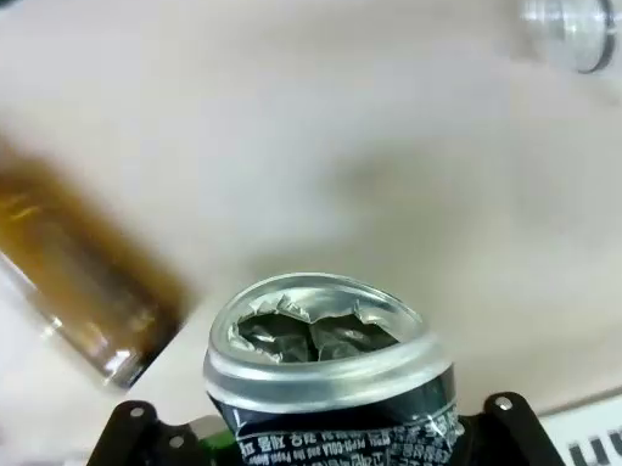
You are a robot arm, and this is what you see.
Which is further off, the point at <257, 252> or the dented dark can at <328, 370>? the point at <257, 252>
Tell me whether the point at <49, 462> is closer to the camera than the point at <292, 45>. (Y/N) N
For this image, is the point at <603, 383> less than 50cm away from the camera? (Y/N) Y
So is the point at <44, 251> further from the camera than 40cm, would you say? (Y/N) N
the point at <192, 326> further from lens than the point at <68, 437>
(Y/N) N
